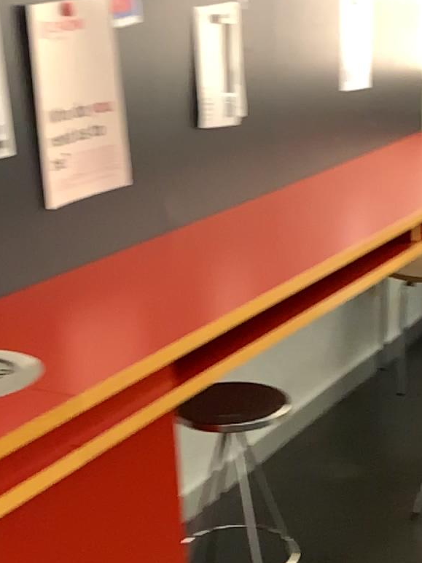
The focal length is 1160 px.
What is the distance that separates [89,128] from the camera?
2.68 metres

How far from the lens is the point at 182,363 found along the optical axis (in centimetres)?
224

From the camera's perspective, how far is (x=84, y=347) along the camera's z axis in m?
2.16

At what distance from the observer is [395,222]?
3183 millimetres

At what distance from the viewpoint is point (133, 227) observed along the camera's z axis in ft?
9.37

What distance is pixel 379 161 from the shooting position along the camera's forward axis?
3.86 meters

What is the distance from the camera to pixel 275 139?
11.4ft

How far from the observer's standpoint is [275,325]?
2.51 m

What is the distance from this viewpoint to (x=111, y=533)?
2.07 m
